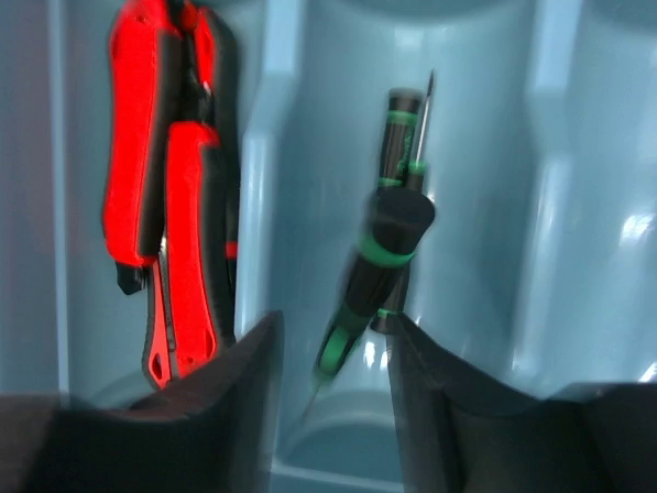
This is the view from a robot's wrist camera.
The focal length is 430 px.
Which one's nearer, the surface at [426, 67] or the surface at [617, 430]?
the surface at [617, 430]
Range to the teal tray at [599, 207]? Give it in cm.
22.0 cm
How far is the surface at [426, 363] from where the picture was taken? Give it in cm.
9.4 cm
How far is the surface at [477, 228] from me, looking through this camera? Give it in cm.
22.8 cm
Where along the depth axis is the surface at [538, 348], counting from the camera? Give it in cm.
17.6 cm
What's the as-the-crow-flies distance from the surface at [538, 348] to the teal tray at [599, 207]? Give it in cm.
9.3 cm
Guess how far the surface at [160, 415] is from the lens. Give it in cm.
6.3 cm
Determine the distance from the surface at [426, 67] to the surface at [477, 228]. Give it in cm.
8.8 cm
